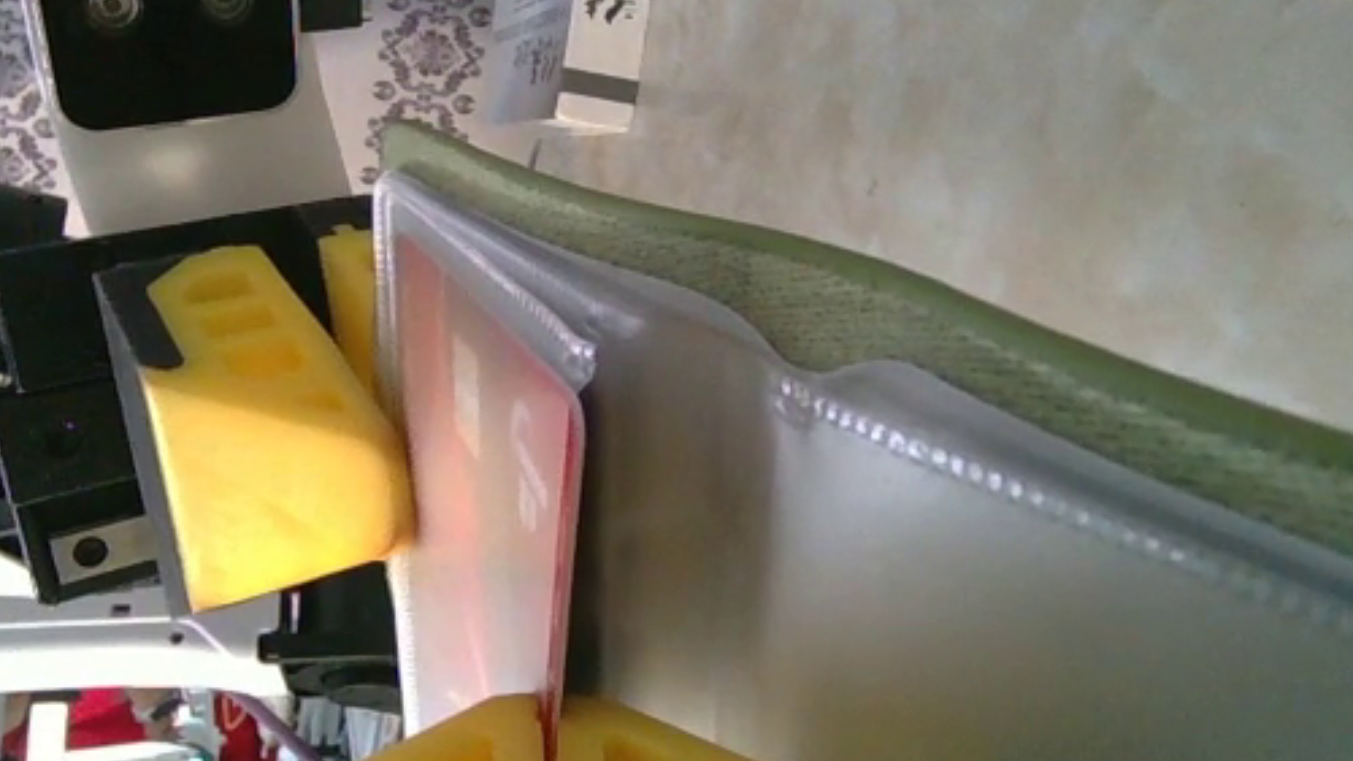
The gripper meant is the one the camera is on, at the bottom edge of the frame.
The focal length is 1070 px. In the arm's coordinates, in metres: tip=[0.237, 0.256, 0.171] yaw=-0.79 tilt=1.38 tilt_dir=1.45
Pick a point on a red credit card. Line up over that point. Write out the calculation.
Red credit card: at (491, 412)
Going straight down, the gripper lands: right of the picture
Error right in the picture ≈ -0.004 m
Error up in the picture ≈ 0.033 m
Picture right, in the arm's axes = (cos(yaw), sin(yaw)) = (cos(-0.79), sin(-0.79)) = (0.704, -0.710)
Picture up, in the arm's axes = (-sin(yaw), cos(yaw)) = (0.710, 0.704)
Move = error right × picture right + error up × picture up = -0.004 × (0.704, -0.710) + 0.033 × (0.710, 0.704) = (0.021, 0.026) m
New position = tip + move = (0.237, 0.256) + (0.021, 0.026) = (0.258, 0.282) m
Distance to move = √(0.021² + 0.026²) = 0.033 m
Lined up already (within 0.02 m)? 0.033 ≥ 0.02, so no
